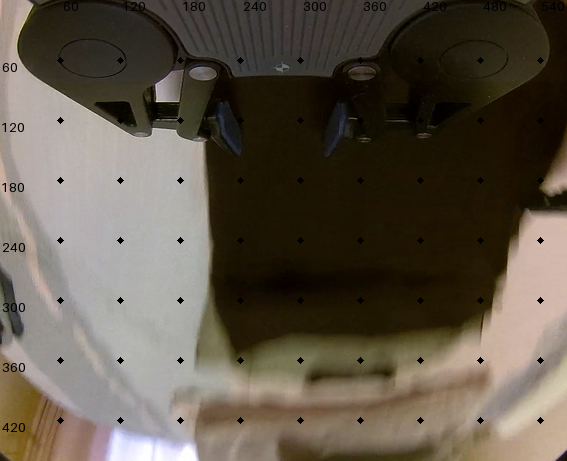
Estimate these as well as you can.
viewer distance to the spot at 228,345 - 27.6 centimetres
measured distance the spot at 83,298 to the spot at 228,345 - 17.7 centimetres
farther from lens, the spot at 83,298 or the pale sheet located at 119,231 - the spot at 83,298
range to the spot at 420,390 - 43.1 centimetres
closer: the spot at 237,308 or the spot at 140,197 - the spot at 140,197
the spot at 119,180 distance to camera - 16.4 centimetres
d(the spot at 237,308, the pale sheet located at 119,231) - 12.4 centimetres
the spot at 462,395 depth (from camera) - 41.4 centimetres
